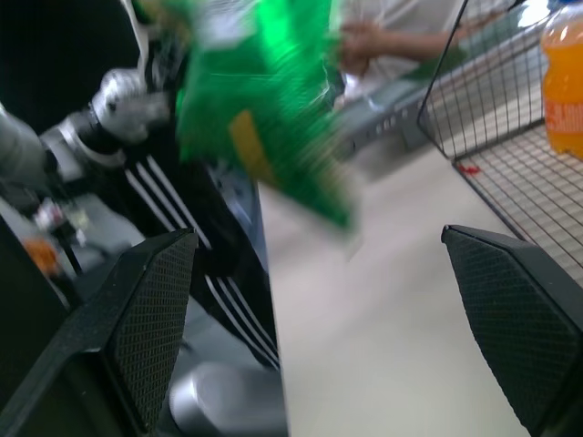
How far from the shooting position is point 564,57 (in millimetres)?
292

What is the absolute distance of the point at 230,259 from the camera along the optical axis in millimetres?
935

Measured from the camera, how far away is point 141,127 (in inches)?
14.73

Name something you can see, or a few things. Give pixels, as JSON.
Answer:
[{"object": "bag", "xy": [264, 110]}]

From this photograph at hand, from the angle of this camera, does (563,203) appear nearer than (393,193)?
Yes

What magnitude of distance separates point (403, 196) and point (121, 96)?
1.050 ft

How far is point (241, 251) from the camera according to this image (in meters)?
0.951

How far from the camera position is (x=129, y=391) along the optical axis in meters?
0.061

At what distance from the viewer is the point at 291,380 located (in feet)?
0.994

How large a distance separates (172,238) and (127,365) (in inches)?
1.34

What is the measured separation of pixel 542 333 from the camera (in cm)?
6.4

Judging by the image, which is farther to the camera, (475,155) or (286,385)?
(475,155)

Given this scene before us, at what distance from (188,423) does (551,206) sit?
0.415m

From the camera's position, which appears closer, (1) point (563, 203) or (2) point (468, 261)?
(2) point (468, 261)

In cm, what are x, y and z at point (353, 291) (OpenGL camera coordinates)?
(6.2, -7.0, -34.4)

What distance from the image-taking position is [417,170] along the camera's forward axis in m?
0.445

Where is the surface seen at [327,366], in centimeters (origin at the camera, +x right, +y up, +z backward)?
(3.2, -12.3, -29.7)

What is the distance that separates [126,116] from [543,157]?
42.7 centimetres
